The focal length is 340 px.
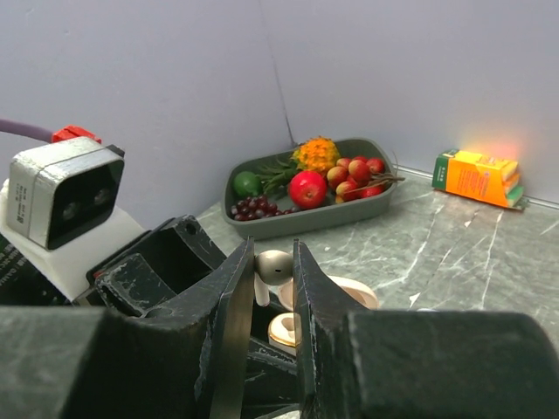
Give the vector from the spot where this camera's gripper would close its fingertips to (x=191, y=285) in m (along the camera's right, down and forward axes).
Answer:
(-0.049, 0.026, 0.050)

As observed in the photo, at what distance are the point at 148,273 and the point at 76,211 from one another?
43 millimetres

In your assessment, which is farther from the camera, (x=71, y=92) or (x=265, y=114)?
(x=265, y=114)

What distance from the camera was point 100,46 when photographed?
0.597 m

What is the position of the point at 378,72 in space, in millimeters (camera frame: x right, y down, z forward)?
(193, -282, 710)

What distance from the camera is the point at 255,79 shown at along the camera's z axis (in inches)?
33.77

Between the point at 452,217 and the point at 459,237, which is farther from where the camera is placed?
the point at 452,217

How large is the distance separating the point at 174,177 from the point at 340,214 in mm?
384

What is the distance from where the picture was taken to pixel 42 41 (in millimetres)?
538

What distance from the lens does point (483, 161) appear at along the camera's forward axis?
63.4cm

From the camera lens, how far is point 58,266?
15.5 cm

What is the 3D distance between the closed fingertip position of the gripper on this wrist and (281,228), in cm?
50.3

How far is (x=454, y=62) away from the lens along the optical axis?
1.979ft

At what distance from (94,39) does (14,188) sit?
0.572 m

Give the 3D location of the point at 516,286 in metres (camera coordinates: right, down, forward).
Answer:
(0.333, 0.114, 0.490)

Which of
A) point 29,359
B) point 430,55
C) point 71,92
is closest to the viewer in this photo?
point 29,359

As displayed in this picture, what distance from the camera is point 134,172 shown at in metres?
0.704

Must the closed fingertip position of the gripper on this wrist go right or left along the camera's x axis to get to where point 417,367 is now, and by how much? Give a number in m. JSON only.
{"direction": "right", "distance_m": 0.017}

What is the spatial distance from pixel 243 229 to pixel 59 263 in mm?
500

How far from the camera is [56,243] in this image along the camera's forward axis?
0.153 m

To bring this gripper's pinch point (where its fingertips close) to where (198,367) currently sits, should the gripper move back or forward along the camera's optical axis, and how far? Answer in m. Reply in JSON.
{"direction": "back", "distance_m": 0.103}

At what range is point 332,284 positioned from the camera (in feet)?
0.316

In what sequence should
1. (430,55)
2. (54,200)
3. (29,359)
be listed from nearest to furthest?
(29,359)
(54,200)
(430,55)

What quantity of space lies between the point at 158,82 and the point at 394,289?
1.936 ft

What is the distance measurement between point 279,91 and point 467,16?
1.605 ft

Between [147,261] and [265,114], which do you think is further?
[265,114]

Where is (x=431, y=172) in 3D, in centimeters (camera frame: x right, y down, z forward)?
(32.1, -7.8, 75.7)
